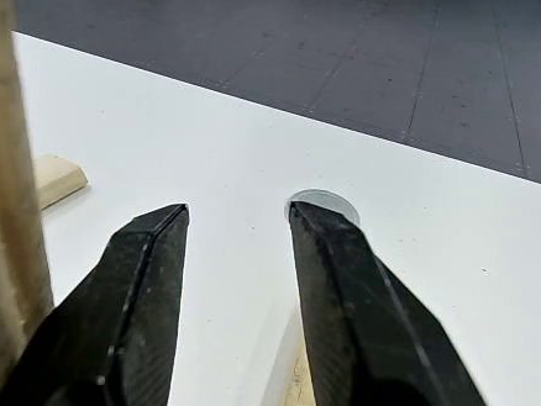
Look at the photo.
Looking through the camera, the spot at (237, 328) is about 9 inches away.
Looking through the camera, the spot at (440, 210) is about 13 inches away.
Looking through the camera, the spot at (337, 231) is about 3 inches away.
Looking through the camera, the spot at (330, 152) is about 15 inches away.
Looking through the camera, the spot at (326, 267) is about 3 inches away.
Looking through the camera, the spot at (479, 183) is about 14 inches away.
